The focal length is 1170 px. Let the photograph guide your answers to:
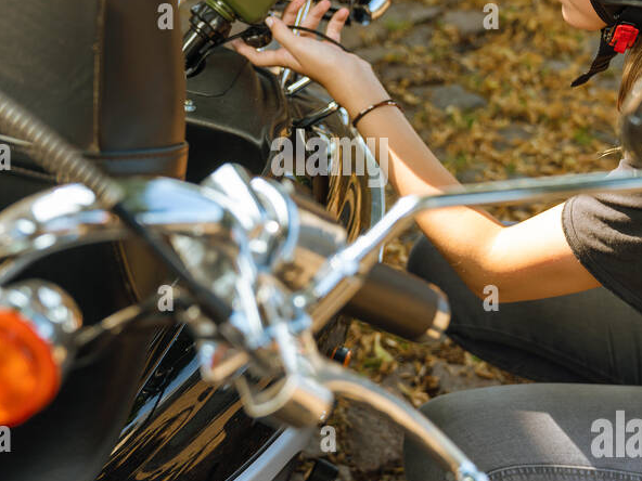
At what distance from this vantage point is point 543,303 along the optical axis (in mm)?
2274

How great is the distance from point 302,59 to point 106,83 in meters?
0.55

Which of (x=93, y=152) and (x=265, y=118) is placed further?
(x=265, y=118)

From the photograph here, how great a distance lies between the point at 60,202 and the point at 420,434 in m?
0.35

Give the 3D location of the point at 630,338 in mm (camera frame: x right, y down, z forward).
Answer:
(586, 185, 2206)

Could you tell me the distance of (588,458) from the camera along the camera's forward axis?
189cm

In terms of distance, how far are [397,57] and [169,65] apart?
8.72ft

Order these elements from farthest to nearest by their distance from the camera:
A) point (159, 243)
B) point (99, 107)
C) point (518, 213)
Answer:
point (518, 213) → point (99, 107) → point (159, 243)

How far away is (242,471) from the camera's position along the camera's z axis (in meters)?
1.79

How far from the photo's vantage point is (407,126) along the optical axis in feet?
6.09

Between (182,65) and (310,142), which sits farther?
(310,142)

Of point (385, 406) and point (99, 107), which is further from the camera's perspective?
point (99, 107)

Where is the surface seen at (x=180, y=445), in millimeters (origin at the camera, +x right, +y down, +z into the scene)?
(-200, 292, 1669)

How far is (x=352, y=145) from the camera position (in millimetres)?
2189

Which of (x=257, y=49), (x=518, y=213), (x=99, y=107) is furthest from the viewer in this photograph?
(x=518, y=213)

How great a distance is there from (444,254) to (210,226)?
100 cm

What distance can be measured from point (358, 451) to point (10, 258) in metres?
1.79

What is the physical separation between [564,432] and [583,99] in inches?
88.9

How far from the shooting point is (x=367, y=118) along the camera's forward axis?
1820 millimetres

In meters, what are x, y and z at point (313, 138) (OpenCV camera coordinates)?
(-0.01, -0.19, 2.16)

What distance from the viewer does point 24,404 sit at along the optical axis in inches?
35.4

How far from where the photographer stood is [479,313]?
7.56ft

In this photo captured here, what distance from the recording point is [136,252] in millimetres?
1420
